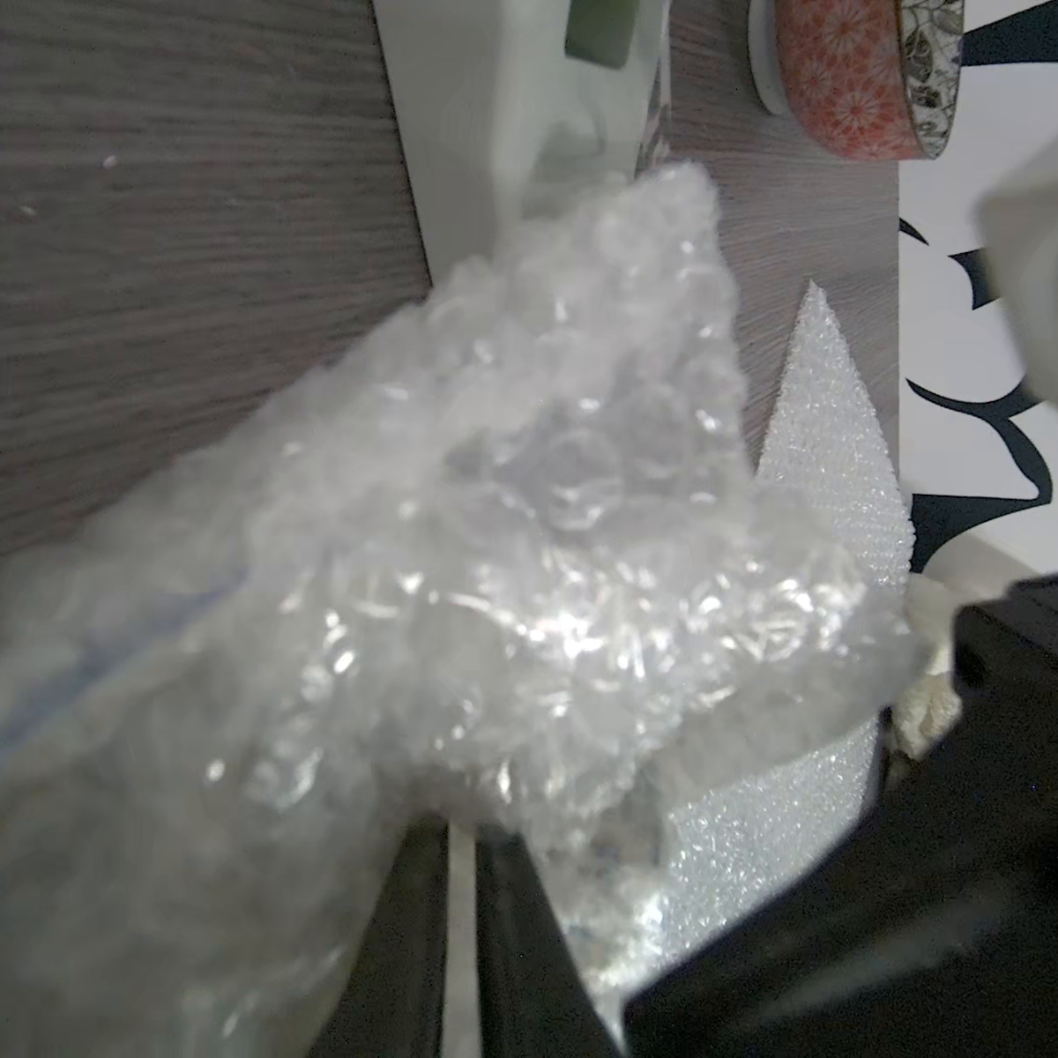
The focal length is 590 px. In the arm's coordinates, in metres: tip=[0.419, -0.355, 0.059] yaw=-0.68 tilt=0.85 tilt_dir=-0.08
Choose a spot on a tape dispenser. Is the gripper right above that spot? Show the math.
Tape dispenser: at (459, 120)
Going straight down, the gripper lands at: (325, 772)
Error right in the picture ≈ 0.018 m
Error up in the picture ≈ 0.120 m
Picture right, in the arm's axes = (cos(yaw), sin(yaw)) = (cos(-0.68), sin(-0.68)) = (0.778, -0.629)
Picture up, in the arm's axes = (-sin(yaw), cos(yaw)) = (0.629, 0.778)
Move = error right × picture right + error up × picture up = 0.018 × (0.778, -0.629) + 0.120 × (0.629, 0.778) = (0.089, 0.082) m
Goal = tip + move = (0.419, -0.355) + (0.089, 0.082) = (0.508, -0.273) m
Length of the move = √(0.089² + 0.082²) = 0.121 m
Lined up (within 0.02 m)? 0.121 ≥ 0.02, so no
